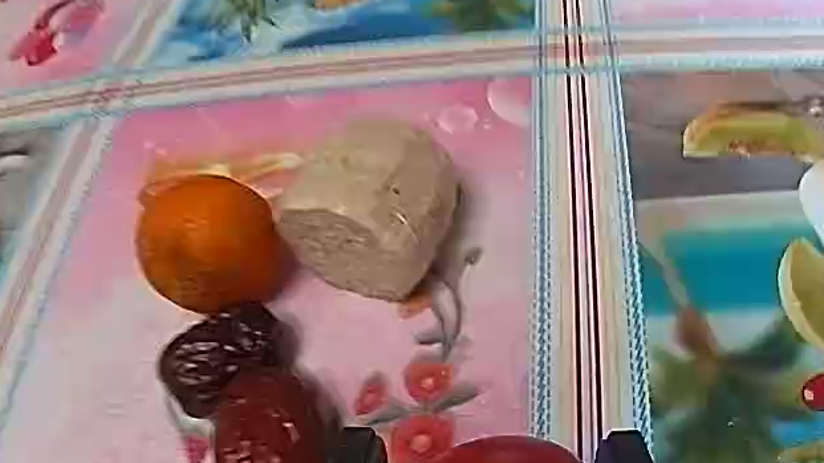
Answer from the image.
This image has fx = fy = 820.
Q: Suppose the camera faces due south. Is the beige chunk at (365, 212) on the west or east side of the orange fruit at (211, 248)?
A: west
Q: If the hand sits mid-frame, which side of it, left or right, has more room to spare because of the orange fruit at (211, 248)?
A: right
